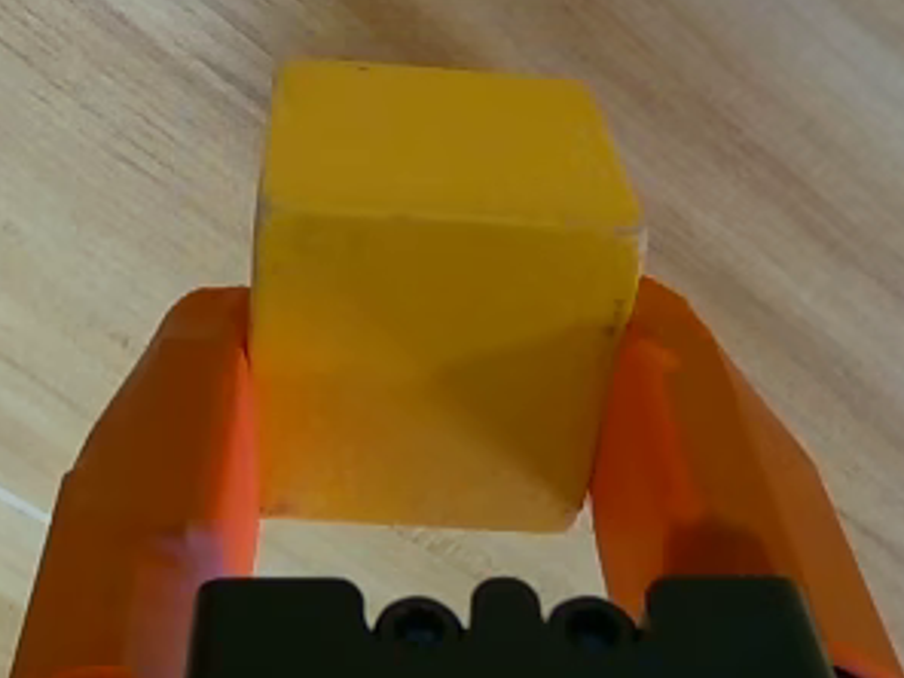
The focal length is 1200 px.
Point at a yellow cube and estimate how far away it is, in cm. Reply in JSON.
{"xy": [447, 227], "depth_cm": 11.8}
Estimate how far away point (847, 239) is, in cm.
18.6
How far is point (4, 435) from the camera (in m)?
0.22
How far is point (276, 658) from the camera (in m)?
0.08
